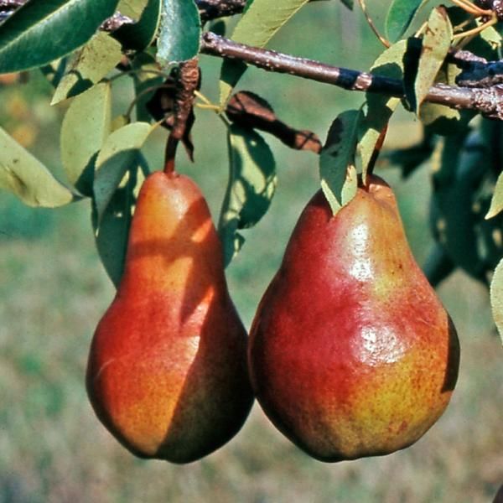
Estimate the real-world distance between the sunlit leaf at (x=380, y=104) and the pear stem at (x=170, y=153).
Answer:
Taking depth into account, the sunlit leaf at (x=380, y=104) and the pear stem at (x=170, y=153) are 10.4 cm apart.
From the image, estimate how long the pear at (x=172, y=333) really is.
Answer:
The object referred to as the pear at (x=172, y=333) is roughly 10.5 cm long.
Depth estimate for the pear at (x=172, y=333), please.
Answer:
From the lens, the pear at (x=172, y=333) is about 68.0 cm away.
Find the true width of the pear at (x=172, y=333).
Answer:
For the pear at (x=172, y=333), the width is 5.5 cm.
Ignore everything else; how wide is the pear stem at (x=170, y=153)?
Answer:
To fit around the pear stem at (x=170, y=153), the fingers should spread 0.4 cm.
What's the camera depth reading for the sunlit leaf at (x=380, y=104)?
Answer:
The depth at the sunlit leaf at (x=380, y=104) is 63.3 cm.
